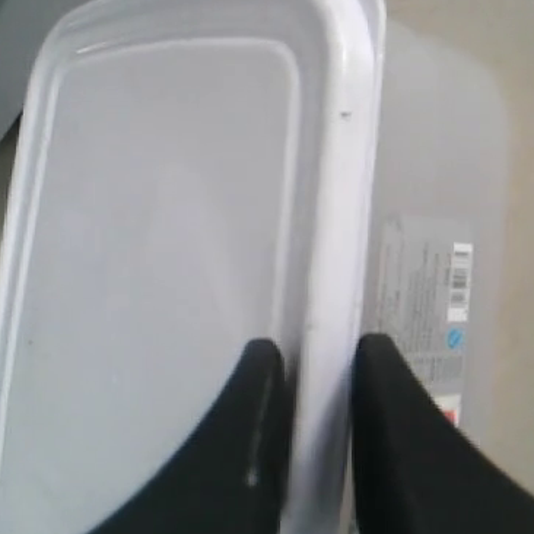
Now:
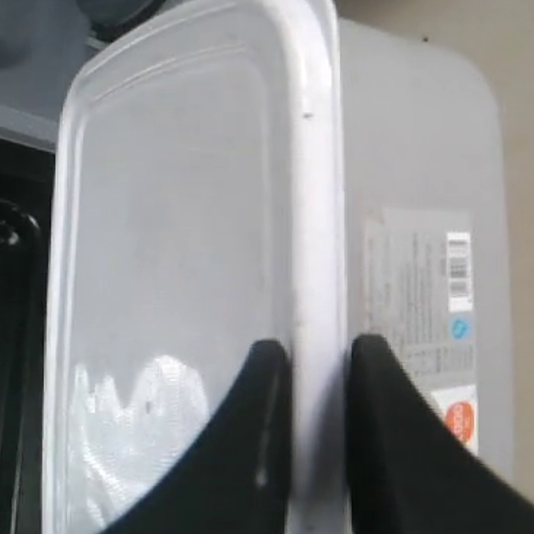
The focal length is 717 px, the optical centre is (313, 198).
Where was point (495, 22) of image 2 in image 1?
hidden
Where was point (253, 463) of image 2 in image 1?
on the gripper
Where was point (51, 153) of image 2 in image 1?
out of view
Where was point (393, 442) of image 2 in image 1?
on the gripper
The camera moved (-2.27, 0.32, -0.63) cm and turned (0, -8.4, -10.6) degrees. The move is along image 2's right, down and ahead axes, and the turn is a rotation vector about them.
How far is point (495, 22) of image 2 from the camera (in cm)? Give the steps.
Match in image 1: hidden, so can't triangulate
Estimated depth ≈ 24.6 cm
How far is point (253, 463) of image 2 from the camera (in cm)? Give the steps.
Match in image 1: it moves with the camera, so can't triangulate
Estimated depth ≈ 8.0 cm
